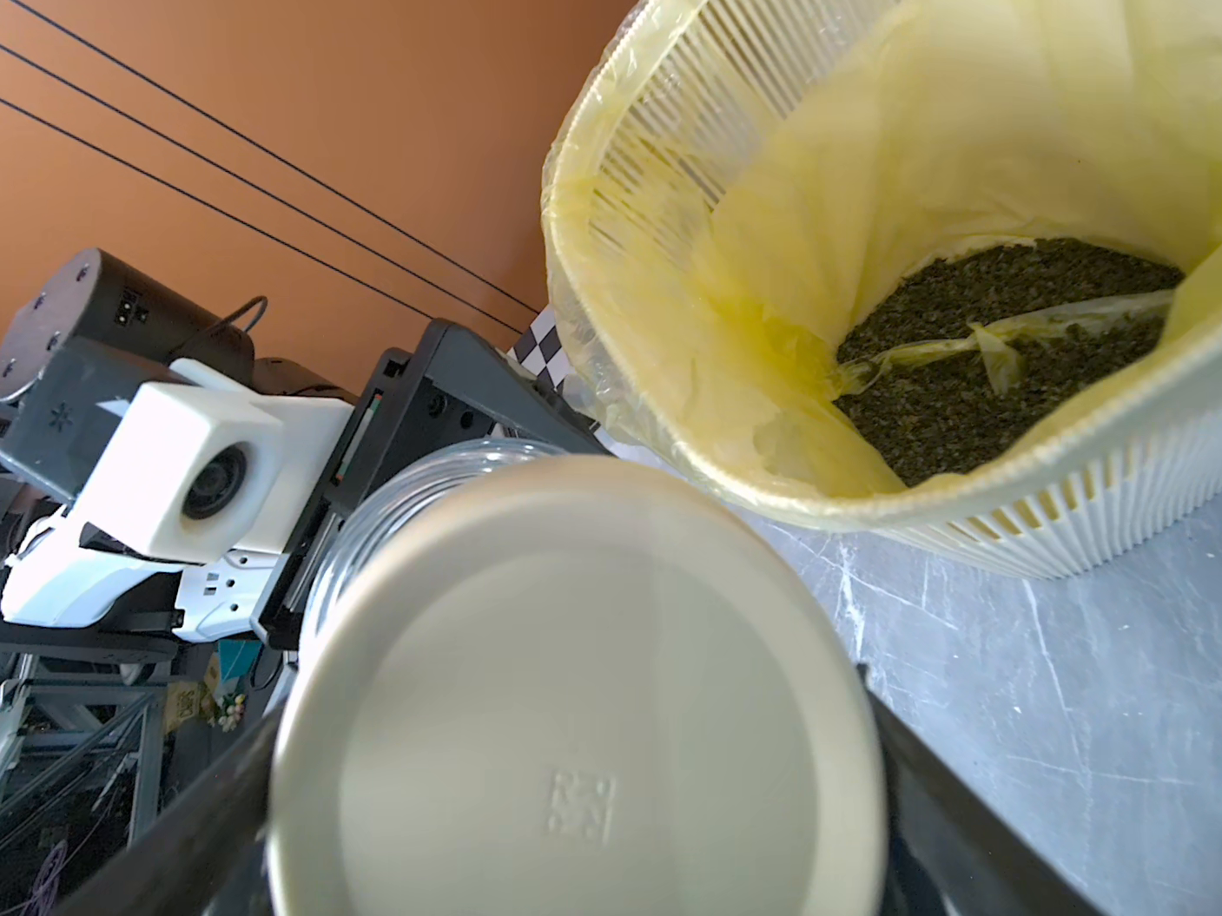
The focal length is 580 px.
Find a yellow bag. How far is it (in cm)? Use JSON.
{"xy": [664, 105], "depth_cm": 29.4}
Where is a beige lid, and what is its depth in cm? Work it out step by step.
Position in the image: (573, 691)
Edge pixels: (297, 688), (862, 688)
Size in the image = 862 - 297 = 565 px
Physical size ≈ 7.2 cm
Depth = focal length * physical size / size in the image = 580 * 7.2 / 565 = 7.4 cm
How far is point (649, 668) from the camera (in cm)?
7.4
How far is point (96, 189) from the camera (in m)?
0.520
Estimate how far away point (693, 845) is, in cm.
7.2
